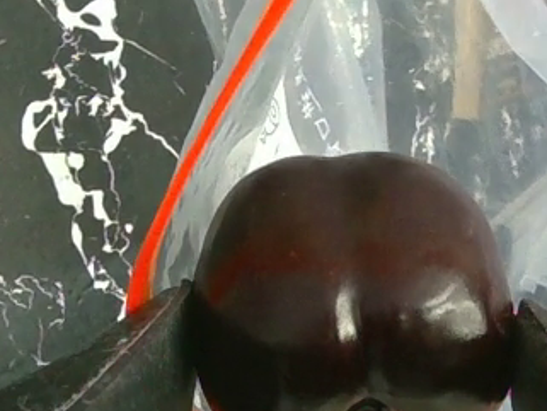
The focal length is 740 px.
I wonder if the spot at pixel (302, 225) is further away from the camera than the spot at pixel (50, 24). no
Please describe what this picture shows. A glossy, dark reddish-brown rounded object is seen close up between two dark gripper fingers, with a clear plastic bag with an orange-red strip behind it and a black, white-veined surface below.
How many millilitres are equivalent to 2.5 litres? 2,500 millilitres
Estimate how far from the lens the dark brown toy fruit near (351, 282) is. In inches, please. approximately 4.7 inches
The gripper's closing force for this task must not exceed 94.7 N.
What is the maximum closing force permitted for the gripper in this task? 94.7 N
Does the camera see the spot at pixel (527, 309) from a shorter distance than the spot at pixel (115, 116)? yes
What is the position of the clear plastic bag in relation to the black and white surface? The clear plastic bag is on the black and white surface.
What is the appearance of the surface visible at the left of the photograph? Black with white marble-like veins
